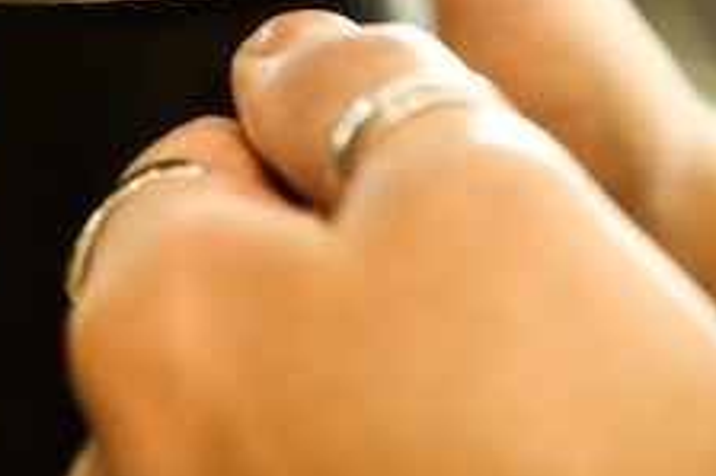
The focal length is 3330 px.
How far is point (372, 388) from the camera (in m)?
0.386
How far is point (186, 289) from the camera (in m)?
0.402
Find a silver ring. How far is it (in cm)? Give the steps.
Pixel: (401, 110)
Endpoints: (330, 142), (484, 78)
Size in pixels = sqrt((484 - 330)^2 + (142 - 78)^2) = 167 px
Actual size ≈ 2.1 cm
Depth = focal length * actual size / size in pixels = 3330 * 2.1 / 167 = 41.9 cm
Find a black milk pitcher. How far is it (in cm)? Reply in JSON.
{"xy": [23, 234], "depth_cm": 43.4}
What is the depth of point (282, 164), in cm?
42.0
